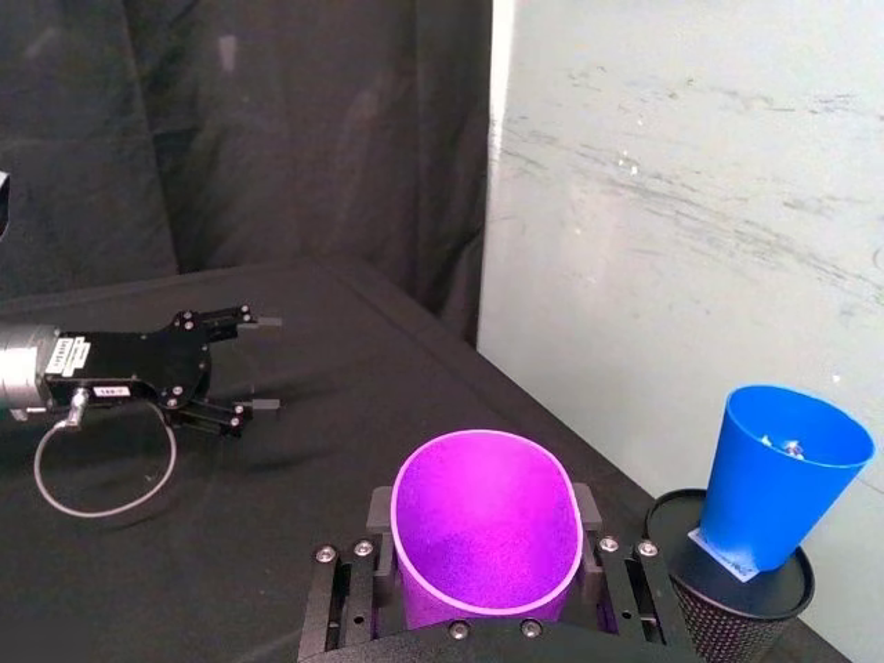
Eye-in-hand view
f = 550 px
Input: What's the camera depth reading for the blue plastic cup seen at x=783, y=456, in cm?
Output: 24.2
